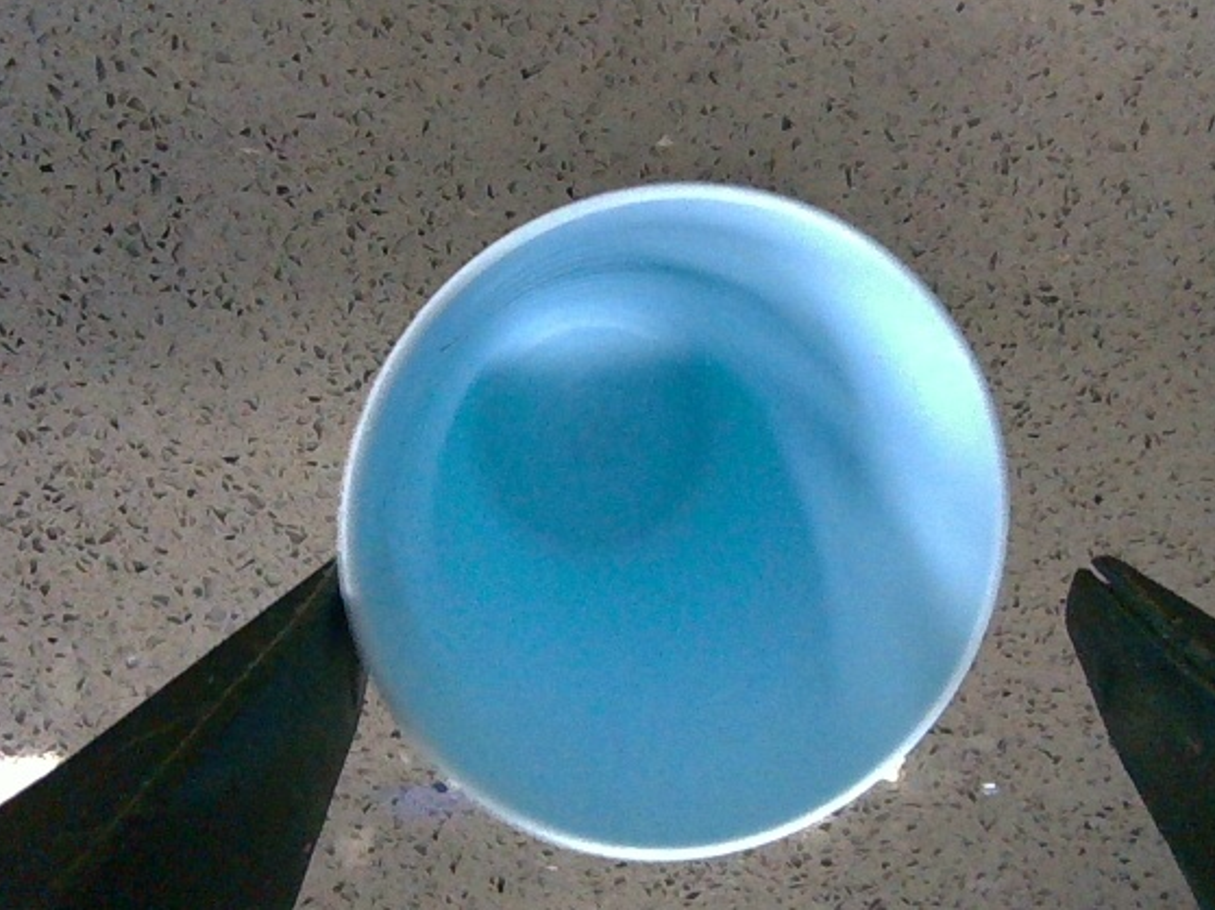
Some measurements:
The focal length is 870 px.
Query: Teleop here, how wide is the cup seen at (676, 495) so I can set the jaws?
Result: 7.1 centimetres
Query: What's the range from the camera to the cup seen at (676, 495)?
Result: 17.4 centimetres
